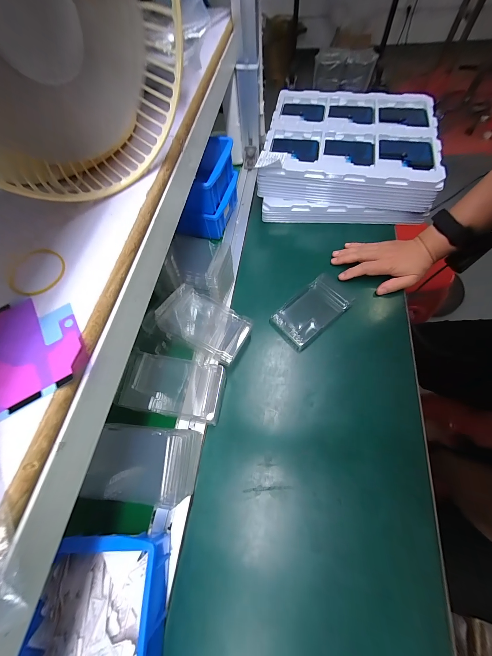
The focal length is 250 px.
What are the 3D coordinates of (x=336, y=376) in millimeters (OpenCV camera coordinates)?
(135, 72, 369)

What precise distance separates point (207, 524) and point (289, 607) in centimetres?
11.8

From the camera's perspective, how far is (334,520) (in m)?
0.295

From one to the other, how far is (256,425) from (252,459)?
42 mm

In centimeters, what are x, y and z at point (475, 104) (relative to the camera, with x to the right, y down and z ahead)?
(150.2, -146.2, 162.9)

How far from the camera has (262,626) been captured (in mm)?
261

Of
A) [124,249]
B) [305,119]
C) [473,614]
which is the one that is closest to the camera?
[124,249]

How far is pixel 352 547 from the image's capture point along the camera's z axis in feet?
0.937

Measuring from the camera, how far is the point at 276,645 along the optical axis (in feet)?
0.841

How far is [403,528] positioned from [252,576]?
0.590 feet

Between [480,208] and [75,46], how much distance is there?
0.487 meters

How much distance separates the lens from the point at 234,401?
0.354 m

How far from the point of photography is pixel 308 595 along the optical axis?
0.273 metres

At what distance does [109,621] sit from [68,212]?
39.1cm

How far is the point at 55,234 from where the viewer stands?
214 mm

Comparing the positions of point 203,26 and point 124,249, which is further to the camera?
point 203,26

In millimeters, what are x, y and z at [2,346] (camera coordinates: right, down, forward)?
(-166, 13, 169)

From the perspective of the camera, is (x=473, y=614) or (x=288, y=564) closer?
(x=288, y=564)

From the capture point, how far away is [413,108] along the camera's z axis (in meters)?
0.509

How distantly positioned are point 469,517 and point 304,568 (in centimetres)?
23.8

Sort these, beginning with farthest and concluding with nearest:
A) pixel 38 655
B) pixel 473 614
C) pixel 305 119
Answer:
pixel 305 119 > pixel 473 614 > pixel 38 655

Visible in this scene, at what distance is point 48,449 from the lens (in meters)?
0.148

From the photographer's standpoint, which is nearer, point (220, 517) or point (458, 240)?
point (220, 517)
